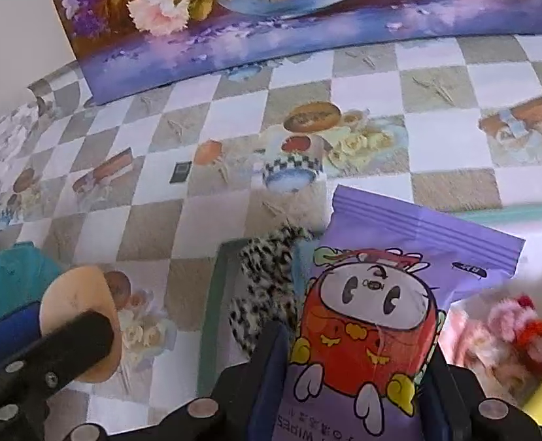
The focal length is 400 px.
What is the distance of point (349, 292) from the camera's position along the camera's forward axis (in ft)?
0.337

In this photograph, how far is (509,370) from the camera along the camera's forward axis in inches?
7.09

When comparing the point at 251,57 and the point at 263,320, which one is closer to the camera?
the point at 263,320

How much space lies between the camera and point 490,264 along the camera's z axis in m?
0.091

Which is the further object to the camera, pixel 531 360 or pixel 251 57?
pixel 251 57

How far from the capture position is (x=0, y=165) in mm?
577

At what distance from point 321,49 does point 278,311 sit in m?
0.308

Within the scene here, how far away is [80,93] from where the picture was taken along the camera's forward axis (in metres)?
0.562

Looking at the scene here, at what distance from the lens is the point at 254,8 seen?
1.283ft

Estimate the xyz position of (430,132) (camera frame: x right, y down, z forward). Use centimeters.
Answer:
(13.0, -7.4, 30.7)

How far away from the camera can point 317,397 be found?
97 mm

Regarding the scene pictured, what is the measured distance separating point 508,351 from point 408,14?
1.098ft

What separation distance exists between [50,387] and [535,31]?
1.583 feet

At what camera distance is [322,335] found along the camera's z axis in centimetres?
10.2

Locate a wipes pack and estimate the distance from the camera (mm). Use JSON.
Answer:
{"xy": [369, 355], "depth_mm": 92}

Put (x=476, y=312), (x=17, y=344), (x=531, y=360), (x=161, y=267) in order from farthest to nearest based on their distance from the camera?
(x=161, y=267), (x=476, y=312), (x=531, y=360), (x=17, y=344)

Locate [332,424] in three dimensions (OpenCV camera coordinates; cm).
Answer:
(1.4, 5.2, 9.2)

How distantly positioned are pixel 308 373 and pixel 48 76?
65.1 centimetres
